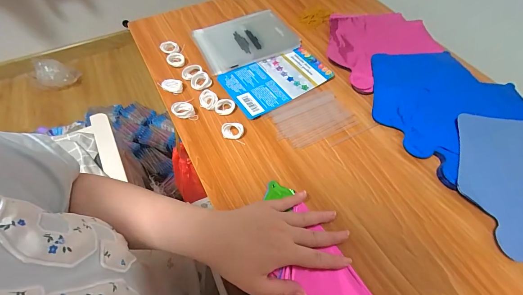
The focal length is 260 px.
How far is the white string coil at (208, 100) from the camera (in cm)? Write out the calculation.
Edges: (212, 91), (203, 108)
Physical span ≈ 3.2 cm
Span in pixels = √((212 - 203)² + (108 - 91)²) = 19 px
Depth = focal length · physical span / span in pixels = 260 · 3.2 / 19 = 43.8 cm
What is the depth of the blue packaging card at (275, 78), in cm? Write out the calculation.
Edges: (232, 98), (317, 59)
Physical span ≈ 17.2 cm
Span in pixels = √((317 - 232)² + (98 - 59)²) = 94 px
Depth = focal length · physical span / span in pixels = 260 · 17.2 / 94 = 47.6 cm
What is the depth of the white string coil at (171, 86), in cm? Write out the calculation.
Edges: (160, 83), (183, 88)
Physical span ≈ 4.0 cm
Span in pixels = √((183 - 160)² + (88 - 83)²) = 24 px
Depth = focal length · physical span / span in pixels = 260 · 4.0 / 24 = 43.3 cm
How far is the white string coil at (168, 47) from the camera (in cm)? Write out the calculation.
Edges: (159, 48), (178, 45)
Physical span ≈ 3.7 cm
Span in pixels = √((178 - 159)² + (48 - 45)²) = 19 px
Depth = focal length · physical span / span in pixels = 260 · 3.7 / 19 = 50.6 cm
